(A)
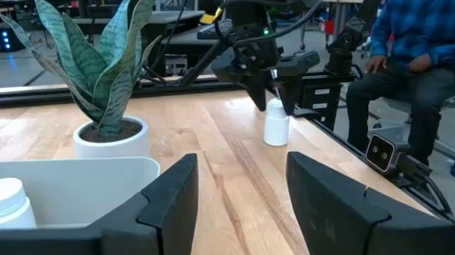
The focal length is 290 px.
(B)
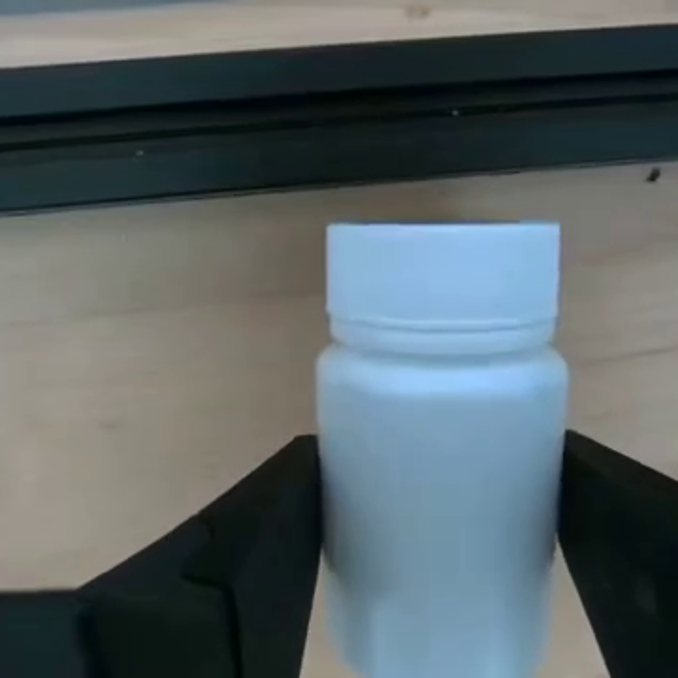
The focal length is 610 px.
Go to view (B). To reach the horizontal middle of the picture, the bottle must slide left.
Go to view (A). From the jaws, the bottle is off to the left as seen in the photo.
